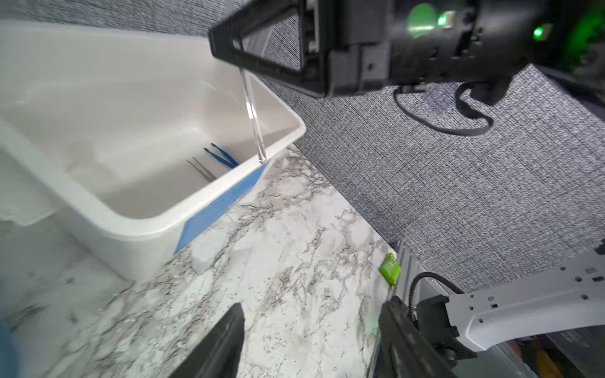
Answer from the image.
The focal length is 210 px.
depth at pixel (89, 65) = 25.1 cm
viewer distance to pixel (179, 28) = 48.9 cm
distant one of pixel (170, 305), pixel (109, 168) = pixel (109, 168)
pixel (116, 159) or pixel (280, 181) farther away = pixel (280, 181)
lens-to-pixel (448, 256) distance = 62.9 cm
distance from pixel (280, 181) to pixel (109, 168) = 31.1 cm
